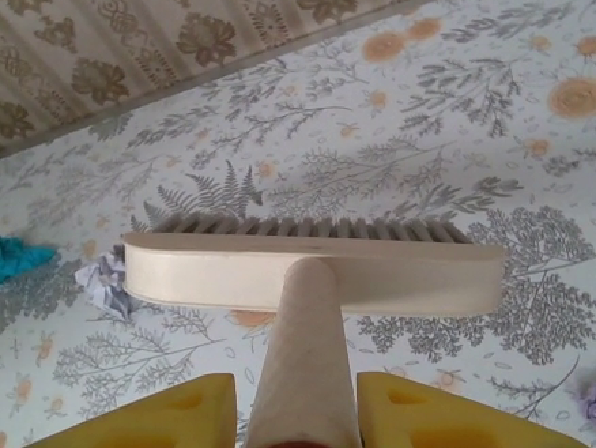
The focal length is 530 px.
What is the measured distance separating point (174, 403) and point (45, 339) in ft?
1.425

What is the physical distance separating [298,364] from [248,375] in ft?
0.940

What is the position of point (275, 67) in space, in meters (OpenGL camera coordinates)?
(-0.023, 0.161, -0.539)

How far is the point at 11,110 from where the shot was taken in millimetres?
635

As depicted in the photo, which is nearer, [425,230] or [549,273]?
[425,230]

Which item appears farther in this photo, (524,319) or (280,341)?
(524,319)

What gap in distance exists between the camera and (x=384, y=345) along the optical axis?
35.1cm

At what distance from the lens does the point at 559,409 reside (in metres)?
0.298

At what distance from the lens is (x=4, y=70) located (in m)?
0.585

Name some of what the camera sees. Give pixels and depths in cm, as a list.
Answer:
- teal scrap (10,259): 46.9 cm
- brush (317,268): 18.7 cm
- white scrap (102,277): 42.4 cm

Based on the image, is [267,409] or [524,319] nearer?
[267,409]

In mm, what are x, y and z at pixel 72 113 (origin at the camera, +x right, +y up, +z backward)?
(-280, 137, -646)

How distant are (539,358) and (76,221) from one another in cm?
42.5

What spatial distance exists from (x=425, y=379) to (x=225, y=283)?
0.597 ft

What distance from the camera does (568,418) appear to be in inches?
11.59

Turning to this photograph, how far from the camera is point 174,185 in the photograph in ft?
1.643

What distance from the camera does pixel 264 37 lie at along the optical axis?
0.576 metres

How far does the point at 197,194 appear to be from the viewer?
0.484 meters
